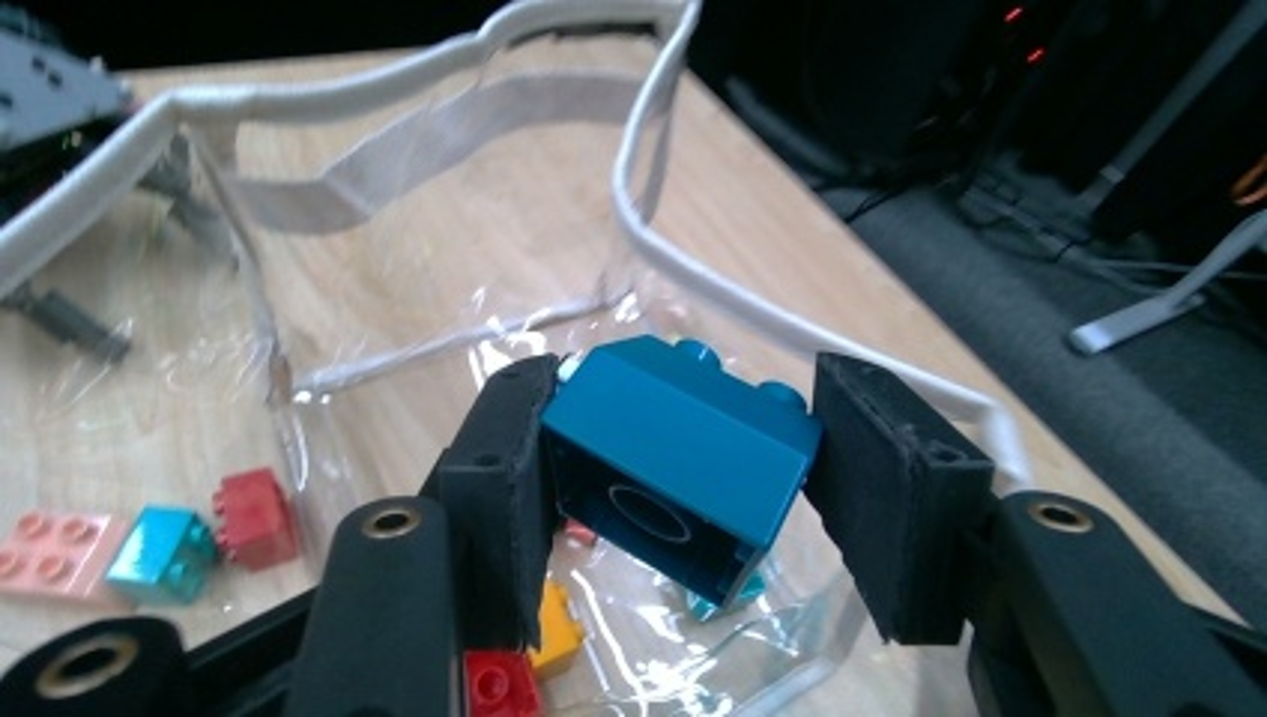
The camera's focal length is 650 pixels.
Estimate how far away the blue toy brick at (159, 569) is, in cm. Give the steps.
True span ≈ 3.7 cm
Edges: (143, 602), (188, 511)
Apparent span = √((188 - 143)² + (602 - 511)²) = 102 px
Distance from the camera = focal length × true span / apparent span = 650 × 3.7 / 102 = 23.6 cm
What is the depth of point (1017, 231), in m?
1.774
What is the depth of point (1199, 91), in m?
1.619
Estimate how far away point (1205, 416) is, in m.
1.447
